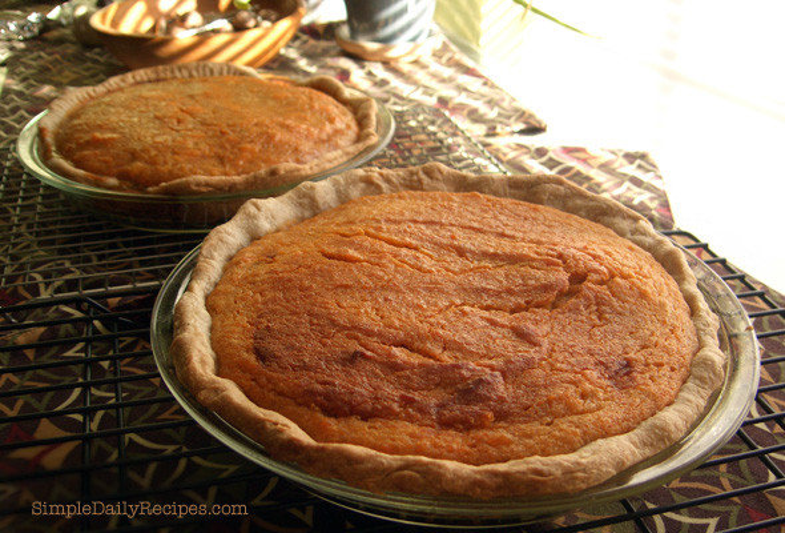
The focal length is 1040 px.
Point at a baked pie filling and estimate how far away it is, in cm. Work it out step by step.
Position in the image: (453, 337)
Edges: (181, 317), (720, 353)
Apparent size = √((720 − 181)² + (353 − 317)²) = 540 px
True size ≈ 23.9 cm
Depth = focal length × true size ÷ apparent size = 1040 × 23.9 ÷ 540 = 46.0 cm
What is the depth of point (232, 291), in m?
0.497
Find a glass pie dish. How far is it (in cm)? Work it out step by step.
Position in the image: (502, 508)
Edges: (204, 428), (747, 412)
Apparent size = √((747 − 204)² + (428 − 412)²) = 543 px
True size ≈ 21.0 cm
Depth = focal length × true size ÷ apparent size = 1040 × 21.0 ÷ 543 = 40.2 cm
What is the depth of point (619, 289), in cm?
49.1
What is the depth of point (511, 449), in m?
0.409
